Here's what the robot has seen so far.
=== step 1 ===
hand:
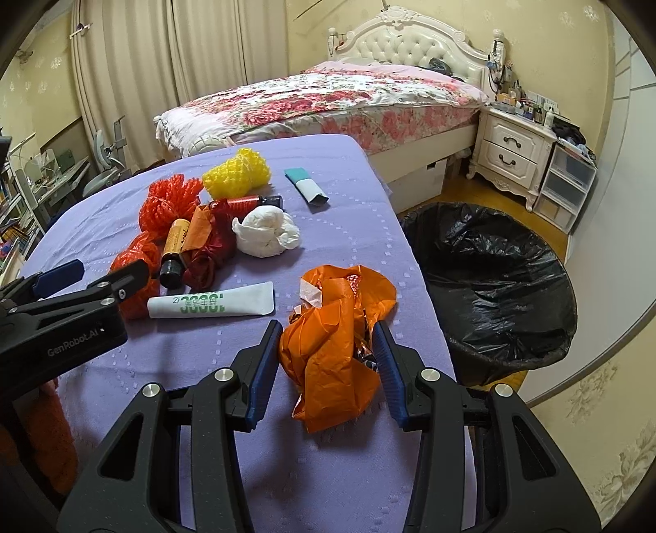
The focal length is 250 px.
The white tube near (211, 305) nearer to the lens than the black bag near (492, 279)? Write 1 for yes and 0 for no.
1
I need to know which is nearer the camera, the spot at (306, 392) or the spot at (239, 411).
the spot at (239, 411)
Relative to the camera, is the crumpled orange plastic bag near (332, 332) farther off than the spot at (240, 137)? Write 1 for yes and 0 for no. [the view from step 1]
0
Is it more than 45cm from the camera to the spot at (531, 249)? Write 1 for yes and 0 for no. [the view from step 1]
0
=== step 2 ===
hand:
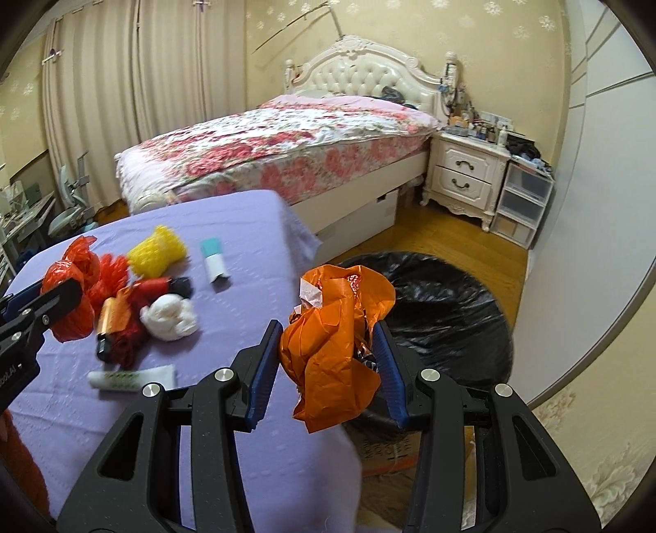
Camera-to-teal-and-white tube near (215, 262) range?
~24.9cm
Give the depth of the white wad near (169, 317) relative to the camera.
~17.3cm
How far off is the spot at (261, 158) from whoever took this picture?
~68.6cm
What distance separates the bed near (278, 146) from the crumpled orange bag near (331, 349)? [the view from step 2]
~77.8cm
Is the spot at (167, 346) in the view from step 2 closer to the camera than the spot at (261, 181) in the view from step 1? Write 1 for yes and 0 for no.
1
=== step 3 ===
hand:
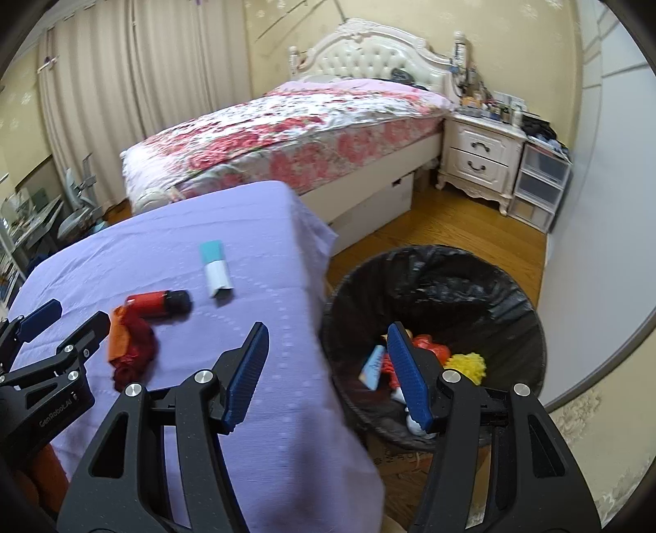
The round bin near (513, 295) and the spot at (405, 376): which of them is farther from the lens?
the round bin near (513, 295)
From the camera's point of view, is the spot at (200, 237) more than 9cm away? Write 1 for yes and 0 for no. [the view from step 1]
1
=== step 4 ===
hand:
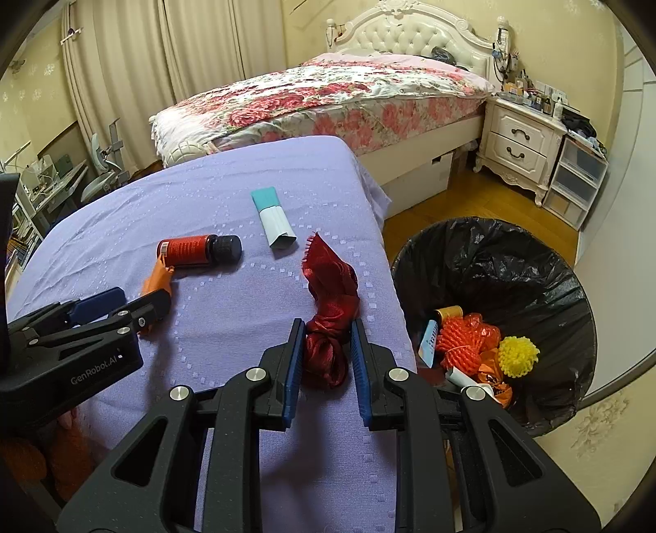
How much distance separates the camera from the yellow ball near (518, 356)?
~21.4cm
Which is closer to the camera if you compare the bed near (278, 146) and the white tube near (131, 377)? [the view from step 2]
the white tube
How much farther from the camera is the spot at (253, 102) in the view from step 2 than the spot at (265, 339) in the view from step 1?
260.3cm
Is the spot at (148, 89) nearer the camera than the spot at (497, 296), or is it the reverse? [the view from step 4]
the spot at (497, 296)
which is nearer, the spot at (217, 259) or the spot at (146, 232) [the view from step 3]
the spot at (217, 259)
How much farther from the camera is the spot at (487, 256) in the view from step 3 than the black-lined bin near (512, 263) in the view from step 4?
82.9cm
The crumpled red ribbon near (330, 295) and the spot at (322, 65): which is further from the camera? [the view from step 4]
the spot at (322, 65)
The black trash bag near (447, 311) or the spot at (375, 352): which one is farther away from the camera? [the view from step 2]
the black trash bag near (447, 311)
